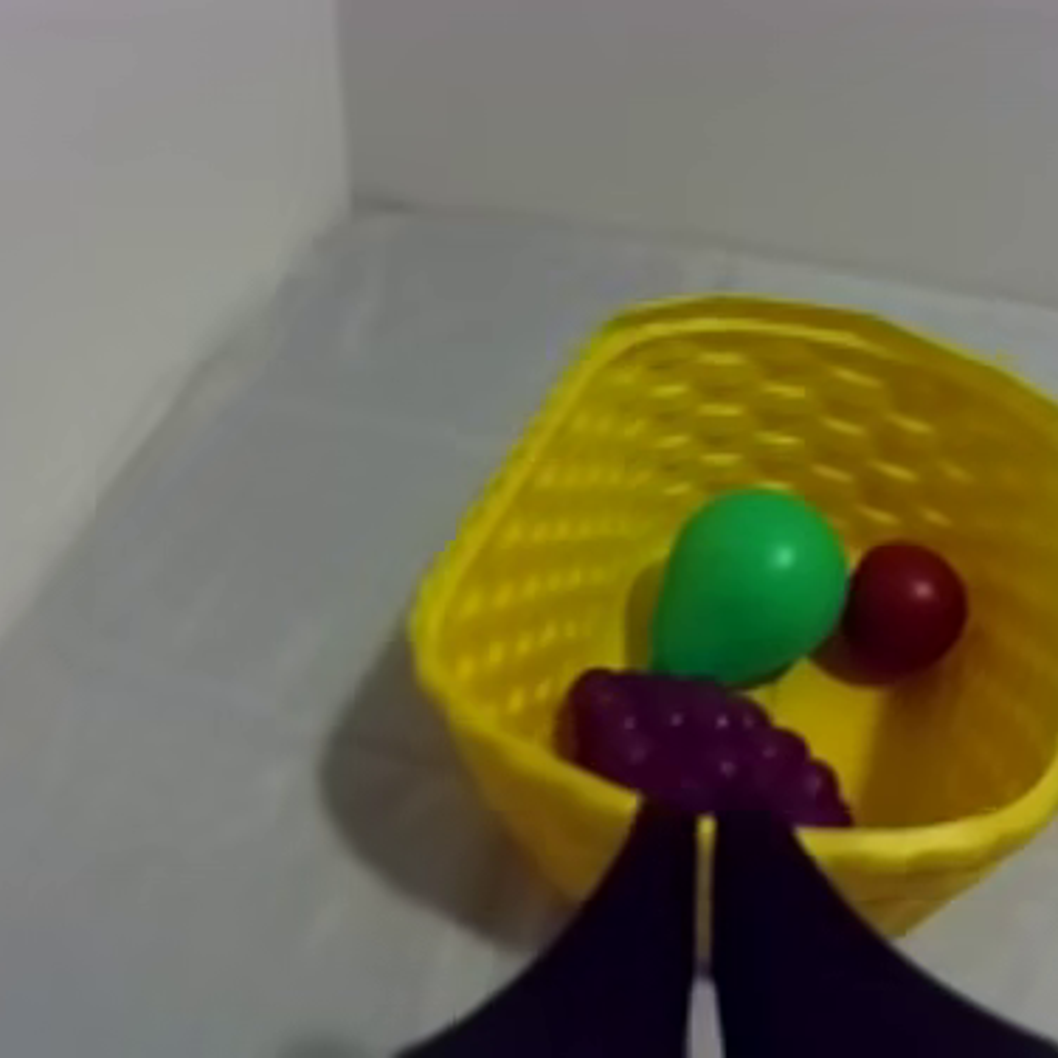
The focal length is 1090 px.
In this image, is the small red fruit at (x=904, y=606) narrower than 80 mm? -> yes
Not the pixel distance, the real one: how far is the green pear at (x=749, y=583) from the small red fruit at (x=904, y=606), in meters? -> 0.061 m
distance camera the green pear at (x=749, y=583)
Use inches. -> 15.7 in
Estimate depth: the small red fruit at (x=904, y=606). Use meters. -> 0.407 m
